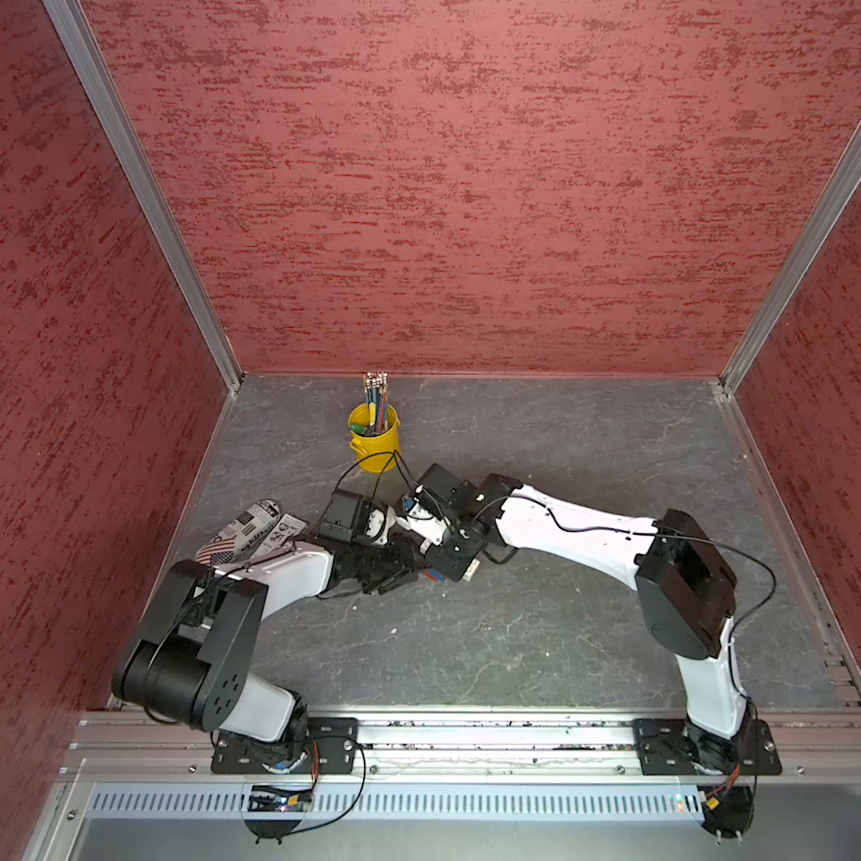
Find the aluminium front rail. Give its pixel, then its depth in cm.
(396, 750), 76.9 cm
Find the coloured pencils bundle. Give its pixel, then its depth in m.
(377, 394), 0.977 m
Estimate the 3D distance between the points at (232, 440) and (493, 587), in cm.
64.3
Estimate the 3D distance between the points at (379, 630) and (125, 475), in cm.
49.1
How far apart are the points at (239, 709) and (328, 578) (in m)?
0.172
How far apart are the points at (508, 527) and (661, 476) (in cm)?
58.6
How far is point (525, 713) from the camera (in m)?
0.807
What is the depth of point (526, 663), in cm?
83.5
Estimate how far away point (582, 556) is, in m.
0.564
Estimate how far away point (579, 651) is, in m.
0.847
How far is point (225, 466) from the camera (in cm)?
107.5
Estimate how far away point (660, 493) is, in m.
1.043
